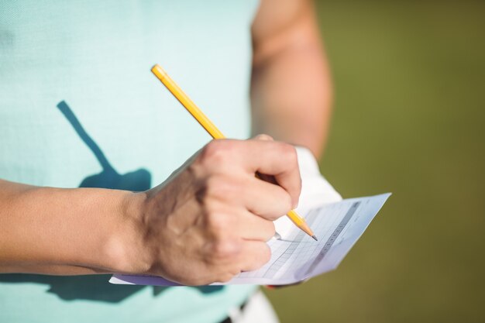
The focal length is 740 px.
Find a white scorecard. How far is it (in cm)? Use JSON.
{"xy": [302, 246], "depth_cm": 54.3}
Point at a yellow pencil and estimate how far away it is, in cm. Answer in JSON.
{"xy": [212, 129], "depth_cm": 51.7}
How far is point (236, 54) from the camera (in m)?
0.652
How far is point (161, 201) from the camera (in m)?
0.463
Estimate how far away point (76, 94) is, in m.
0.549
